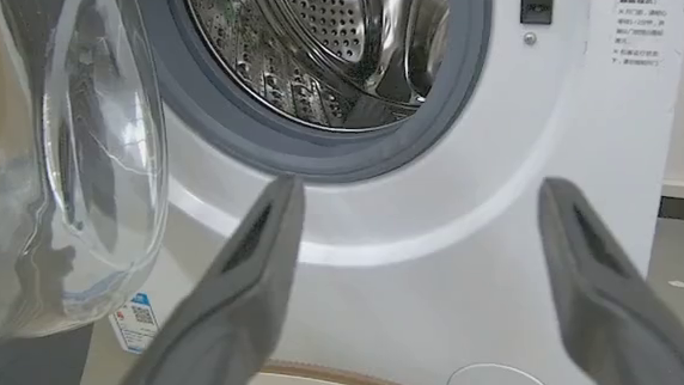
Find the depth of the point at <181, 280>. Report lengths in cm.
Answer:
Around 67.0cm.
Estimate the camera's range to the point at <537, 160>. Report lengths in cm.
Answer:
Around 43.9cm.
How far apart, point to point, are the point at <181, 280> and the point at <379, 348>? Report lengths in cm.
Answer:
Around 23.0cm.
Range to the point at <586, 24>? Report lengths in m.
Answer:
Around 0.371m.
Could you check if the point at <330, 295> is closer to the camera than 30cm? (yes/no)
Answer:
No.
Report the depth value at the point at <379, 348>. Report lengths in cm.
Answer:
Around 60.5cm.
